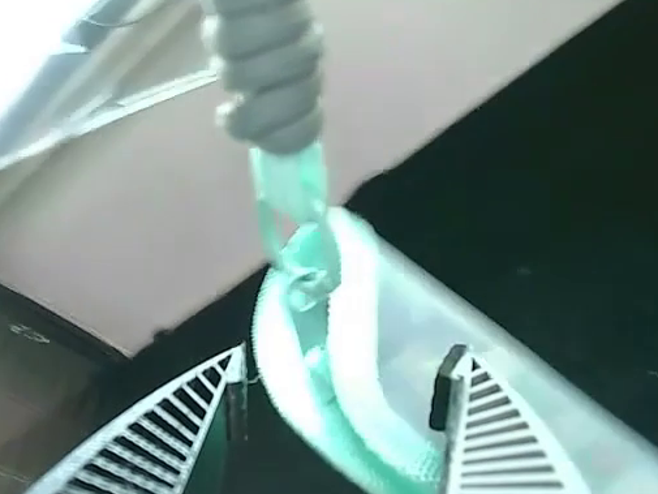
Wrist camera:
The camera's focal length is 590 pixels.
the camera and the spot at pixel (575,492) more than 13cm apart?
Nope
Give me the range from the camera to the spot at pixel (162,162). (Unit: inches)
25.6in
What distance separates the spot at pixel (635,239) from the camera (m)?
0.381m
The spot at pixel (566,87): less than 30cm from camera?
Nope
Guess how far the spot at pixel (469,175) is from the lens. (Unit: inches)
20.4in
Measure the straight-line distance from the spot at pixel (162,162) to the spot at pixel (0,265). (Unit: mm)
252mm
